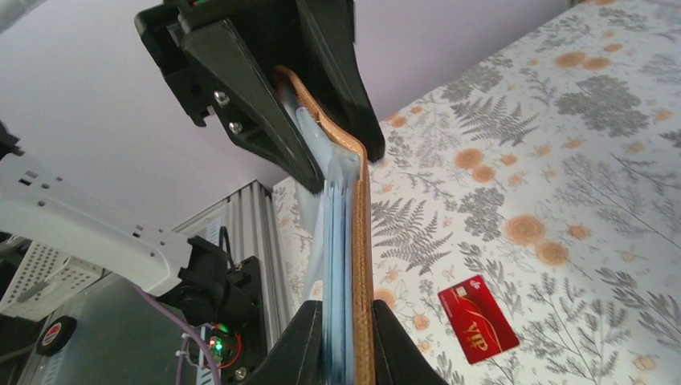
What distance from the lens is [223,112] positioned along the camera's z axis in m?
0.17

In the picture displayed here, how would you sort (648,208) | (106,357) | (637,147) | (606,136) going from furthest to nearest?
1. (106,357)
2. (606,136)
3. (637,147)
4. (648,208)

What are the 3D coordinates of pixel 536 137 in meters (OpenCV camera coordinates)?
(0.272, -0.081, 0.478)

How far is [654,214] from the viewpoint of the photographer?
35.0 cm

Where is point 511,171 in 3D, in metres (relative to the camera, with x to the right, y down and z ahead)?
(0.228, -0.033, 0.463)

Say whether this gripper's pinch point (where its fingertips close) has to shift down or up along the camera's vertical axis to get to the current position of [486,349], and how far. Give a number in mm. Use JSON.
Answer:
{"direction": "down", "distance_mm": 121}

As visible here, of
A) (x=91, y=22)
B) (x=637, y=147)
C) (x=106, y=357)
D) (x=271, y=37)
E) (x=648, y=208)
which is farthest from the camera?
(x=106, y=357)

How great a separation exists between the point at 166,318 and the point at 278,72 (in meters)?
0.58

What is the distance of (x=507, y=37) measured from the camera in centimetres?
66.9

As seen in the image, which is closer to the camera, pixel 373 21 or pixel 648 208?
pixel 648 208

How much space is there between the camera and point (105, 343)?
2.071 ft

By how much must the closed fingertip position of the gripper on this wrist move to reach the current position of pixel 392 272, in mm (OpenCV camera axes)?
(64, 67, 357)

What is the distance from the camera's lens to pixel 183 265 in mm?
399

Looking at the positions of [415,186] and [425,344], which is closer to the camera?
[425,344]

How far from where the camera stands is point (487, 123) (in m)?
0.54

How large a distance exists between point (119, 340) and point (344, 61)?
27.54 inches

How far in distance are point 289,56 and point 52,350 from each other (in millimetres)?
839

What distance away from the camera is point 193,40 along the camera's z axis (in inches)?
5.32

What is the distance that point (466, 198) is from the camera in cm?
46.9

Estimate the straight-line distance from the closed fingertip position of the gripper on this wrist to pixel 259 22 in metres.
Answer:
0.13

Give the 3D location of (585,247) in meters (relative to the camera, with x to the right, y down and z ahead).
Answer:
(0.258, 0.055, 0.361)

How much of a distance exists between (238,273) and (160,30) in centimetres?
46.5

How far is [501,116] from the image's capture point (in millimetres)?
533

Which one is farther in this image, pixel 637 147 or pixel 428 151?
pixel 428 151

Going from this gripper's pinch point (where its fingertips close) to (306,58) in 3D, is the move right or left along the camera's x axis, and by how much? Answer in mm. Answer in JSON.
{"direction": "left", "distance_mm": 19}

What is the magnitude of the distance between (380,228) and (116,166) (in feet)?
1.70

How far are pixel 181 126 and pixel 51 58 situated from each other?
0.20 metres
